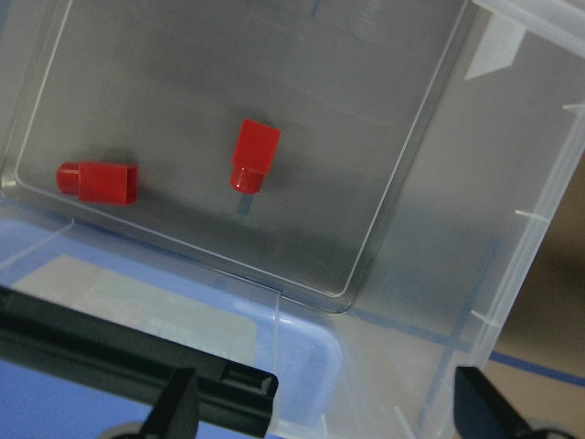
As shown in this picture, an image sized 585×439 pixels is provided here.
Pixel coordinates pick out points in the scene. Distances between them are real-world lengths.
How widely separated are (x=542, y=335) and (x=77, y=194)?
0.455 meters

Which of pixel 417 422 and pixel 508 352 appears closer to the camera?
pixel 417 422

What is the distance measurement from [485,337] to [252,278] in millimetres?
213

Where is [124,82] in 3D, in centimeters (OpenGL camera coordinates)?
(-14.3, 11.4, -35.3)

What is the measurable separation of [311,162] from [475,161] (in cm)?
13.6

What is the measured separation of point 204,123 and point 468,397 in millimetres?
301

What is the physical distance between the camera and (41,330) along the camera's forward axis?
0.697 feet

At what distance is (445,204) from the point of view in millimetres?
332

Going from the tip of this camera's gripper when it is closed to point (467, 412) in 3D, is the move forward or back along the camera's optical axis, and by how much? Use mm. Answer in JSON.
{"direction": "back", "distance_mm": 26}

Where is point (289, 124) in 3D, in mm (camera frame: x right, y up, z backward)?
(-6, 83, -371)

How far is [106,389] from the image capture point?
21.4 centimetres

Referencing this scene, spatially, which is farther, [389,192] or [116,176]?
[389,192]

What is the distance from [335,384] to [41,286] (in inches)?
7.84

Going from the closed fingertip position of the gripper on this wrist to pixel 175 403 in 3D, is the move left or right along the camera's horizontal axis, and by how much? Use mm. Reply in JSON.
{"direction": "left", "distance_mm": 46}

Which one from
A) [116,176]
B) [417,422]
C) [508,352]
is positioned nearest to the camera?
[417,422]

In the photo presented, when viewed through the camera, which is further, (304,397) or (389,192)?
(389,192)

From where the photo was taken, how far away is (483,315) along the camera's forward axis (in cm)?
23.9

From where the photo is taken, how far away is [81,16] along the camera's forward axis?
342 millimetres

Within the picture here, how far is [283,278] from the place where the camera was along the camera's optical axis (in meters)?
0.392

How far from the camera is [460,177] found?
0.327 metres

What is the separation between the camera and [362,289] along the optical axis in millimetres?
401

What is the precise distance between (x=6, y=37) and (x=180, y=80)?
141 millimetres

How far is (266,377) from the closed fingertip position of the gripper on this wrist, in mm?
81

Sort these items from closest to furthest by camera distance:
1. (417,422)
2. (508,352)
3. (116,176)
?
(417,422), (116,176), (508,352)

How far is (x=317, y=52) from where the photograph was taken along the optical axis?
364 millimetres

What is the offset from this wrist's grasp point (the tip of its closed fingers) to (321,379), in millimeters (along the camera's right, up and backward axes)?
(5, -48, -121)

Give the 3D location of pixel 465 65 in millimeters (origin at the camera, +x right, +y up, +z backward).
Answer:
(147, 133, -367)
